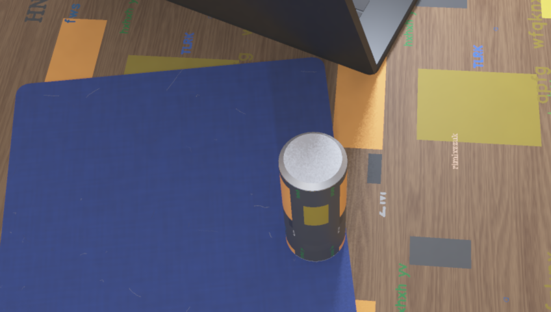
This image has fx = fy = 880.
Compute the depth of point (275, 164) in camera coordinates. 32.6 inches
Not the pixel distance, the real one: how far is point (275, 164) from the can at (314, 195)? 6.5 inches
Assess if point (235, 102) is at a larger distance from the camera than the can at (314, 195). yes
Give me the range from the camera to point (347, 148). 32.8 inches
